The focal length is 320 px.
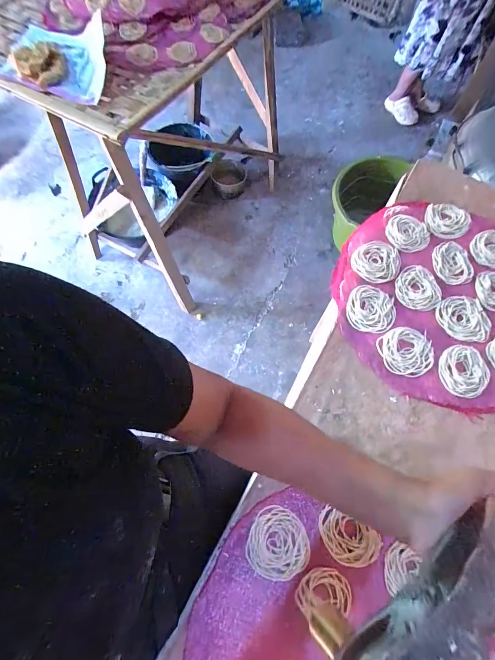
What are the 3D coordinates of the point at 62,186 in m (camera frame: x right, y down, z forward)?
(-1.114, -0.865, 1.952)

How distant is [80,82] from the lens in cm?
78.6

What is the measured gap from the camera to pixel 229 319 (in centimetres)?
155.5

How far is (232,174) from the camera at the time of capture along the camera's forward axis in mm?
1738

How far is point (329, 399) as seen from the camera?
0.48m

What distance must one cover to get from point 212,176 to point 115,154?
86.0cm

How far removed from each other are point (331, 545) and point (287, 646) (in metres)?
0.12

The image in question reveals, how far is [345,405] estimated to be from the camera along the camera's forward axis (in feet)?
1.56

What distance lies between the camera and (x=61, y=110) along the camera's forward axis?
0.71 m

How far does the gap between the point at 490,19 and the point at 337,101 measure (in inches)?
33.02

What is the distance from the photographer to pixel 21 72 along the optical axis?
2.418 feet

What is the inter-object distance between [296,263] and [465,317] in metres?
1.21

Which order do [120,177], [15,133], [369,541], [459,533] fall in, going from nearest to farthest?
[459,533], [369,541], [120,177], [15,133]

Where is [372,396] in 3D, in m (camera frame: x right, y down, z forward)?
(0.186, 0.098, 0.481)

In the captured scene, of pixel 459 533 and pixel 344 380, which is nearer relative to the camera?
pixel 459 533

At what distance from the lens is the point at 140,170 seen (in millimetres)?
1817

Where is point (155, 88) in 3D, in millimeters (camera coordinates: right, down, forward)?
(-213, -563, 754)

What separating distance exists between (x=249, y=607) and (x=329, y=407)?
25.9 cm

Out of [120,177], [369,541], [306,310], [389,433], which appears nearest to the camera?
[369,541]

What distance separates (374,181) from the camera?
4.989 ft

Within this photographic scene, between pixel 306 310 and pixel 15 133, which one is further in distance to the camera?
pixel 15 133

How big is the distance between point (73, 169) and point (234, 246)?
2.636 ft

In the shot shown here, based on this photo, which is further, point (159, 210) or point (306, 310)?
point (159, 210)
